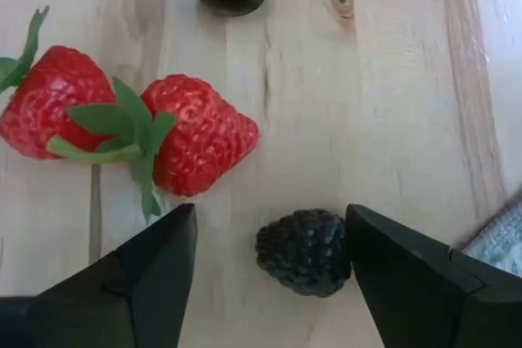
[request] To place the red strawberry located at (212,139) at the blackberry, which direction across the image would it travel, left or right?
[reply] Right.
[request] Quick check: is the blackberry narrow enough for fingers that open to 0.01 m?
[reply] No.
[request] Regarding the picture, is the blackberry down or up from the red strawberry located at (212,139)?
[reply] Down.
